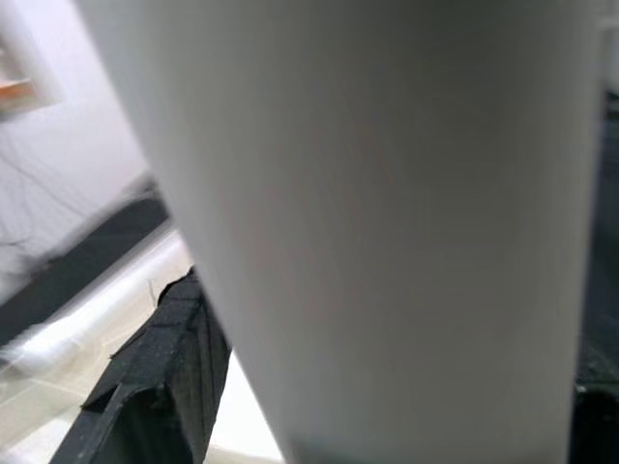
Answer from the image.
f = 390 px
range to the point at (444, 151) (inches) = 1.8
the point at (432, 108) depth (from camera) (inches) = 1.7
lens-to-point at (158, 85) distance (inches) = 2.0
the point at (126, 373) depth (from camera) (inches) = 2.4
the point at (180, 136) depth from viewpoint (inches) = 2.1
